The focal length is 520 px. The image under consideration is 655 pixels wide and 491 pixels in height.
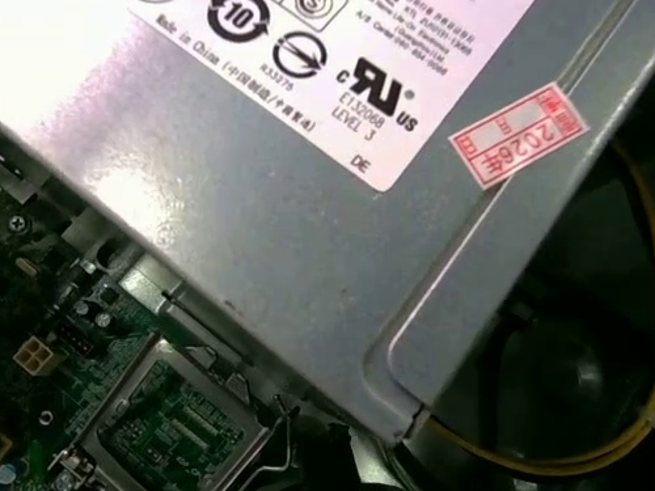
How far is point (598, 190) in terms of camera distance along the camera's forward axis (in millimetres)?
162

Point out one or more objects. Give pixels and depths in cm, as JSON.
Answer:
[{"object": "socket", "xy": [170, 424], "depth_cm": 17.7}, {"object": "grey labelled power supply", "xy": [269, 157], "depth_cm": 5.4}]

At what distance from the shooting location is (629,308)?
207mm

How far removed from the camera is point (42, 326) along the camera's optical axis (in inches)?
7.04

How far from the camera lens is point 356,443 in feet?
0.633

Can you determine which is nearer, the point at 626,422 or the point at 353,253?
the point at 353,253

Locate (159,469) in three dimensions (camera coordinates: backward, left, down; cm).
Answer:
(-17.3, 5.8, 7.7)

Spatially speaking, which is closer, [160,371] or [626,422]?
[160,371]

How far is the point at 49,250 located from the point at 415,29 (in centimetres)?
17.3

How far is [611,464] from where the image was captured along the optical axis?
135mm

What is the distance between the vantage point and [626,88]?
0.062 m

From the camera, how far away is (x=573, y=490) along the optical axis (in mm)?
196

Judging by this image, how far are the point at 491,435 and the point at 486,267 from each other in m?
0.168

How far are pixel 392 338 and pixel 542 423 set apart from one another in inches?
7.24

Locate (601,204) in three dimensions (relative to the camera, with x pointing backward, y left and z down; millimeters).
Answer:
(-169, -87, -13)

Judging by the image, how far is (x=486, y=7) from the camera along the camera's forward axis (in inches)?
2.46

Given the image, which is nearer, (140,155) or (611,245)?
(140,155)

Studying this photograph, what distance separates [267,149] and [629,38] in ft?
0.151
